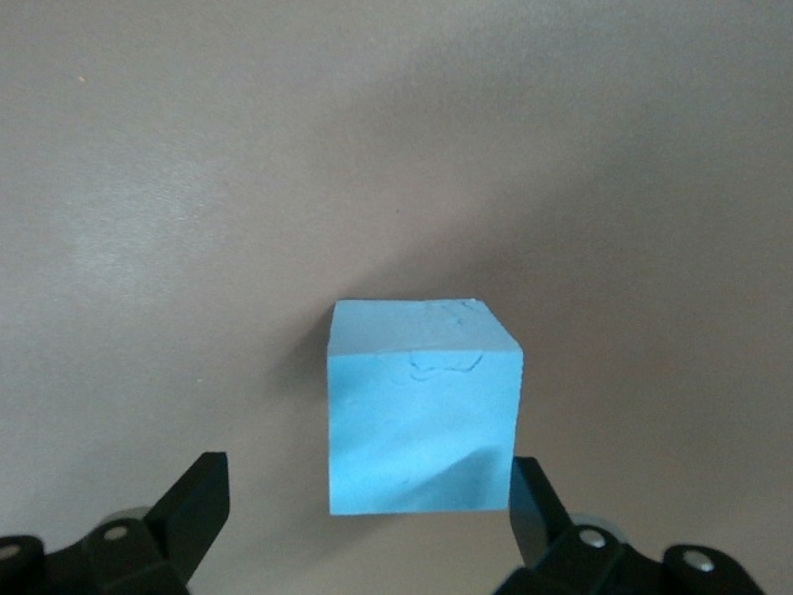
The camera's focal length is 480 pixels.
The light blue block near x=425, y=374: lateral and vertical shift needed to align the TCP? 0.7 inches right; 1.7 inches up
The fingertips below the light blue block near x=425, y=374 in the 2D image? yes
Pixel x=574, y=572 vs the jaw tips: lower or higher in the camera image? lower
